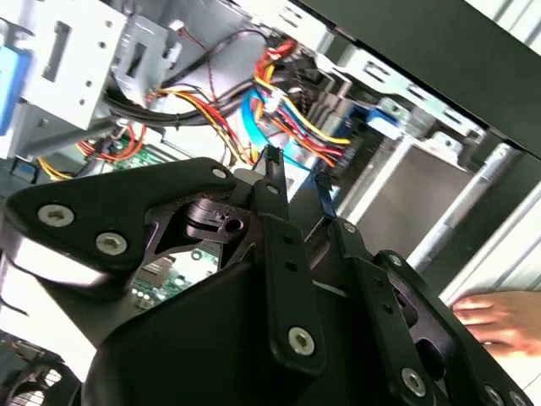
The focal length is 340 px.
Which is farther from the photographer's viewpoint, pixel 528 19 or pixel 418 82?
pixel 528 19

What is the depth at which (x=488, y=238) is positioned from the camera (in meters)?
0.183

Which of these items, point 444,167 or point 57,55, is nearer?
point 57,55

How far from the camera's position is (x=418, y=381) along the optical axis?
67mm

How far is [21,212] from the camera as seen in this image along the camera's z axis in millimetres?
64

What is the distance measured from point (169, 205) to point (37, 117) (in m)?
0.155

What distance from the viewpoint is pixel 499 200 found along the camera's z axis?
17.6 cm

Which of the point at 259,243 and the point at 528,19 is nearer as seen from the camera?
the point at 259,243

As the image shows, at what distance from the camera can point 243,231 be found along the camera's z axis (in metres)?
0.112

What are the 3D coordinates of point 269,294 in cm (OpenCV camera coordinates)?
(0.0, 2.0, 7.2)

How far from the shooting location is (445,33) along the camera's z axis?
14.9 centimetres

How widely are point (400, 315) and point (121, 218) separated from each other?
72 mm

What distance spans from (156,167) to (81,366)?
0.177 feet

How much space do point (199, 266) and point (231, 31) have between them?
0.242 metres

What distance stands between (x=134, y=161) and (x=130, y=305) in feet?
0.955

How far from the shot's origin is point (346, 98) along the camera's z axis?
0.667 feet

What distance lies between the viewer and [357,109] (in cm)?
18.9

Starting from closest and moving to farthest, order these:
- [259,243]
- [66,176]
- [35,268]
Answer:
[35,268] < [259,243] < [66,176]

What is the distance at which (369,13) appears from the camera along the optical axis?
146 mm

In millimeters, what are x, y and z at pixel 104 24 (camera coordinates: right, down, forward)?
(-78, -84, 157)

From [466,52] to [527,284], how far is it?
37.7 centimetres

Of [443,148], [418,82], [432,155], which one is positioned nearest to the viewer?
[418,82]

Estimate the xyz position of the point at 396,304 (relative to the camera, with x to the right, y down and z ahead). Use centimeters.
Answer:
(3.4, 2.8, 8.8)
